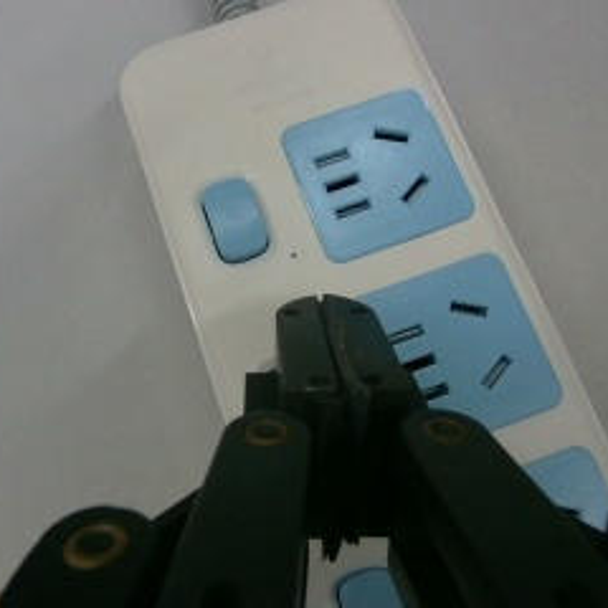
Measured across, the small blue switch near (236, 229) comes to 1.1 centimeters.
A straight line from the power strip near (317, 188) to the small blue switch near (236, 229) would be 2.0 centimeters long.
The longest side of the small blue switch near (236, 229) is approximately 1.9 centimeters.
